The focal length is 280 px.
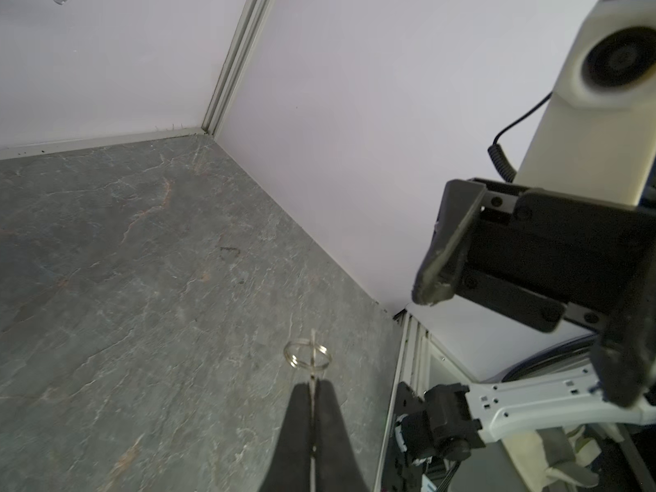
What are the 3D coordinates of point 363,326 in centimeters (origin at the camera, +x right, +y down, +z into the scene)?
(7.7, 16.8, 63.2)

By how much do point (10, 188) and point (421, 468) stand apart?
74.5 cm

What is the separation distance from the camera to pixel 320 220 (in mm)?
745

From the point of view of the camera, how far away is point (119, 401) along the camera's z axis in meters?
0.30

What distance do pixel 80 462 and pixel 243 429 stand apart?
170 mm

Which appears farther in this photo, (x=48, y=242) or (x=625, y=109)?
(x=48, y=242)

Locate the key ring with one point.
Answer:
(307, 355)

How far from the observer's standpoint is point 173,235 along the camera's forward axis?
0.46 m

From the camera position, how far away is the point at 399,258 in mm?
719

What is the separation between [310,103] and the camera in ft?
2.12

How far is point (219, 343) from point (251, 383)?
0.07 meters

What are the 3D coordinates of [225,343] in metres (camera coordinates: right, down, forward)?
(-0.157, 0.138, 0.411)

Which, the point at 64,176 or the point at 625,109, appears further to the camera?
the point at 64,176

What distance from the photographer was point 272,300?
0.52 meters

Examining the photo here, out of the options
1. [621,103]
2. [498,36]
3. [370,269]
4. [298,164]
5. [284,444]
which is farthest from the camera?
[370,269]

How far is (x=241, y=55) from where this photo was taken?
640 millimetres

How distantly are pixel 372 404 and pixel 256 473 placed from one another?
24.4cm

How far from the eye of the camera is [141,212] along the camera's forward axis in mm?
449
